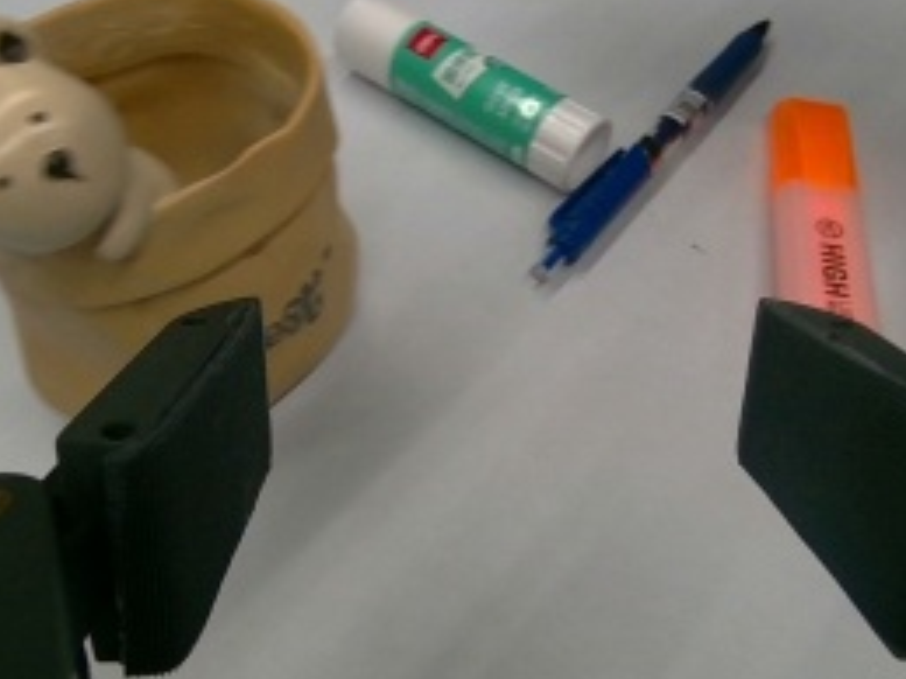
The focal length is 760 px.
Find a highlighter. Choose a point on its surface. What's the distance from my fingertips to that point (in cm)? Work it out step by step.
Where the fingertips would meet: at (527, 386), depth ~ 11.2 cm
Highlighter: at (820, 215), depth ~ 21.6 cm
Forward = object depth - fingertip depth = 21.6 - 11.2 = 10.4 cm
Right of the fingertips ~ 9.4 cm
Down from the fingertips ~ -4.3 cm
Total distance = sqrt(forward**2 + right**2 + down**2) = sqrt(10.4**2 + 9.4**2 + (-4.3)**2) = 14.7 cm
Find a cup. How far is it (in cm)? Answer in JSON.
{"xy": [159, 229], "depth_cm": 13.0}
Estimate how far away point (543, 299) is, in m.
0.216
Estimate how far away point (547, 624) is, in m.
0.168
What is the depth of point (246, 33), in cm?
16.7
